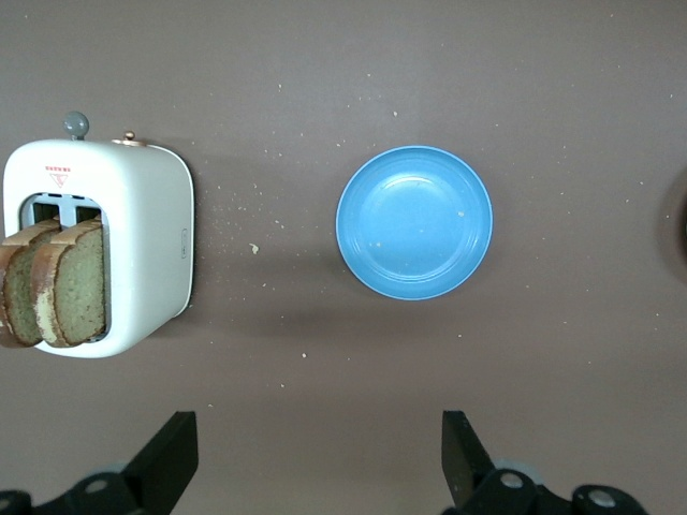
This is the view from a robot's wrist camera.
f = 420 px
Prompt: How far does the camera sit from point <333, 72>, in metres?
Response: 0.513 m

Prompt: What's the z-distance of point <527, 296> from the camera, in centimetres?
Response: 57.0 cm

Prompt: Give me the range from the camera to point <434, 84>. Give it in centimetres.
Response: 51.4 cm

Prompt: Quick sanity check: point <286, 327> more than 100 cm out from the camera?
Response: no

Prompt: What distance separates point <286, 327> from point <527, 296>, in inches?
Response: 13.3 in

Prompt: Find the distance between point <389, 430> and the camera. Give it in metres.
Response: 0.619 m

